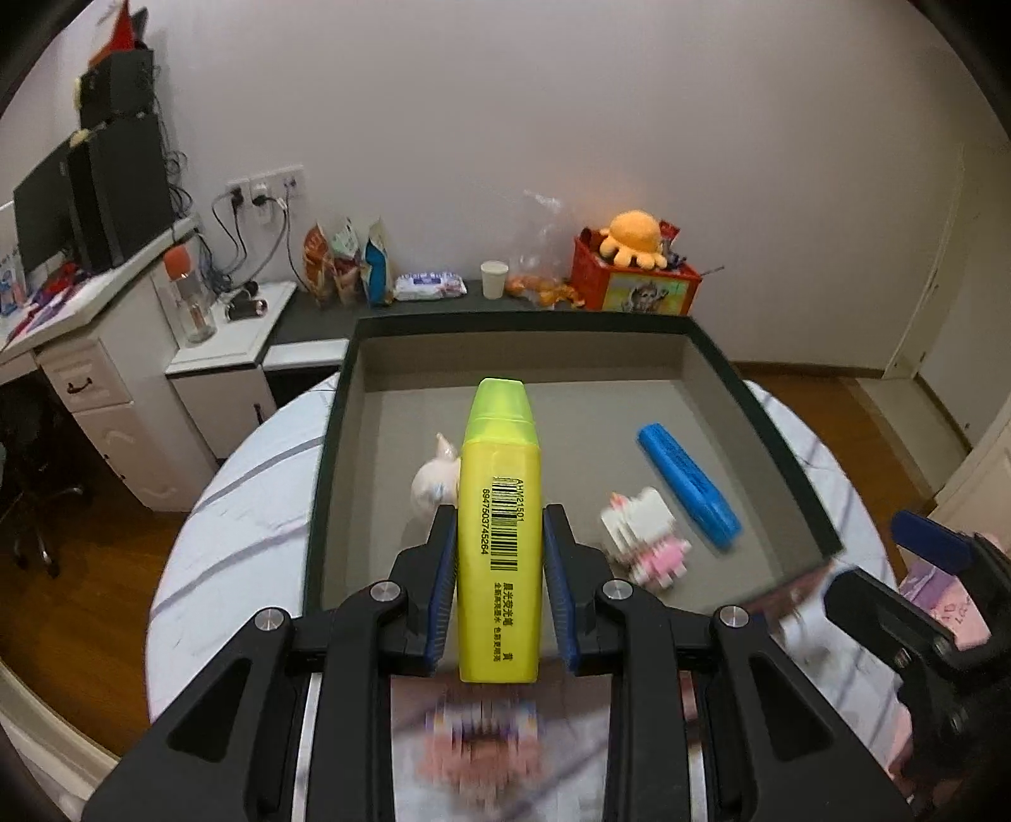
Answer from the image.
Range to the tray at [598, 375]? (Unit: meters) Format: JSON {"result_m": 0.319}
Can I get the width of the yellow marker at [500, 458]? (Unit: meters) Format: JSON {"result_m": 0.023}
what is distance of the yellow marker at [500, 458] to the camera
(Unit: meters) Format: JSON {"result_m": 0.120}
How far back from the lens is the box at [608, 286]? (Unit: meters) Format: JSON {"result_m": 0.944}
